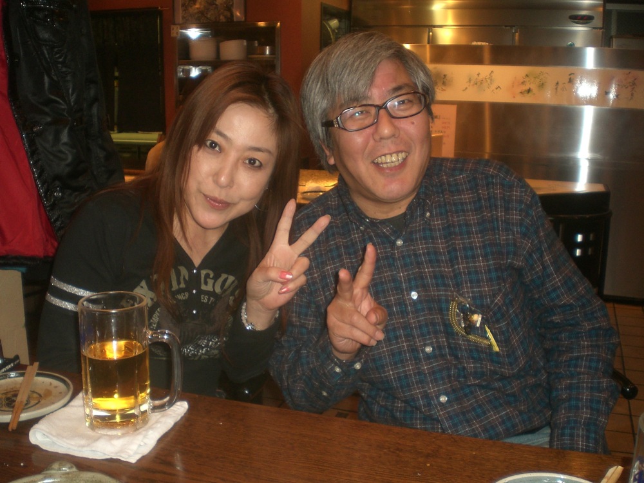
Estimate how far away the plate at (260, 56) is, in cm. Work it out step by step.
Endpoints: (247, 56), (275, 58)
Actual size ≈ 18.1 cm
Size in the image = √((275 - 247)² + (58 - 56)²) = 28 px
Focal length ≈ 710 px
Depth = focal length · actual size / size in the image = 710 · 18.1 / 28 = 459.0 cm
